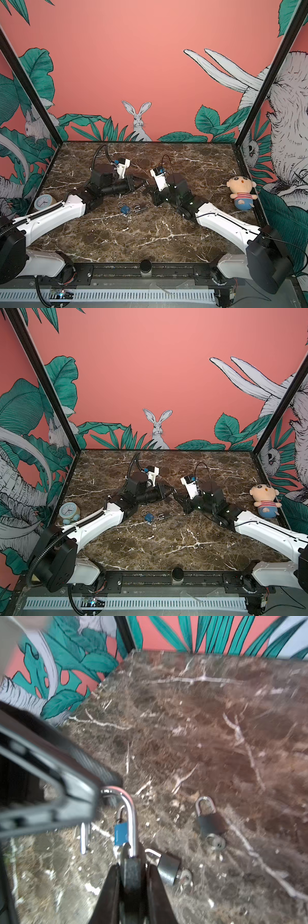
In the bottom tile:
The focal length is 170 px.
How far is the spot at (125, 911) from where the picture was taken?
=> 61 millimetres
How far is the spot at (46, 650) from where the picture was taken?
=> 508 millimetres
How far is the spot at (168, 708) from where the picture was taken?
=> 441 millimetres
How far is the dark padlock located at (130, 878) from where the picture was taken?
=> 72 millimetres
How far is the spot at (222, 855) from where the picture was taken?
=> 253 millimetres
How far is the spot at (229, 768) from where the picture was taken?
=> 317 millimetres
